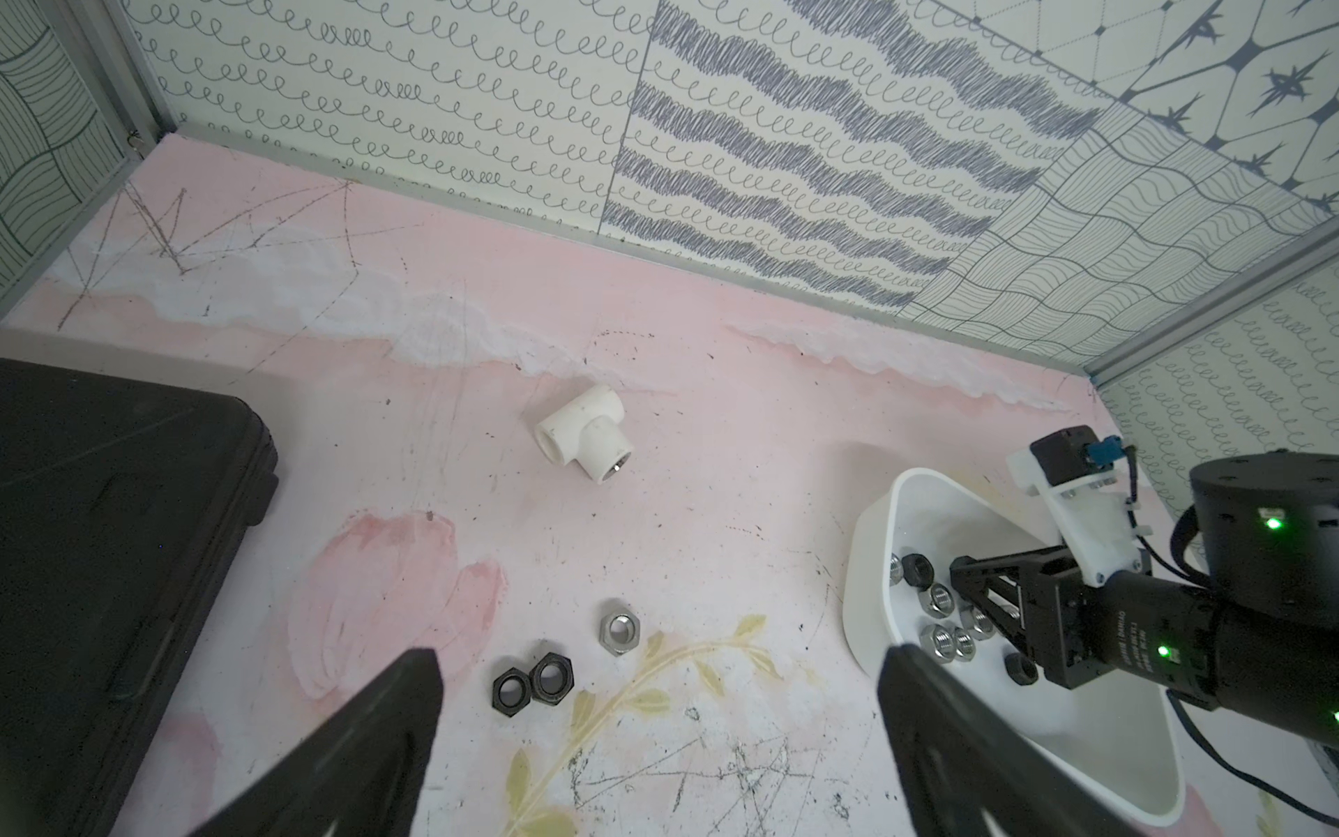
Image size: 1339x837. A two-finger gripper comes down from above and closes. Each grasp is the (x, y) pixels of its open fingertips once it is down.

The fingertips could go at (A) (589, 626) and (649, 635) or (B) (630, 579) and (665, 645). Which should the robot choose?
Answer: A

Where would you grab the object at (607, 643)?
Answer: [[599, 599], [637, 669]]

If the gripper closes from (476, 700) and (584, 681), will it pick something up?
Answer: Yes

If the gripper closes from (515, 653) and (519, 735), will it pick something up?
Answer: Yes

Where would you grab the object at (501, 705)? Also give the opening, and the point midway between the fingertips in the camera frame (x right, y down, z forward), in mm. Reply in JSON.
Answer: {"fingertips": [[527, 640], [537, 737]], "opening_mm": 47, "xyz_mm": [-74, 149, 268]}

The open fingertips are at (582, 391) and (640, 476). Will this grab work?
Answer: Yes

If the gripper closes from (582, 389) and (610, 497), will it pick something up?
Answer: Yes

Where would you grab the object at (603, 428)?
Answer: [[527, 423], [635, 462]]

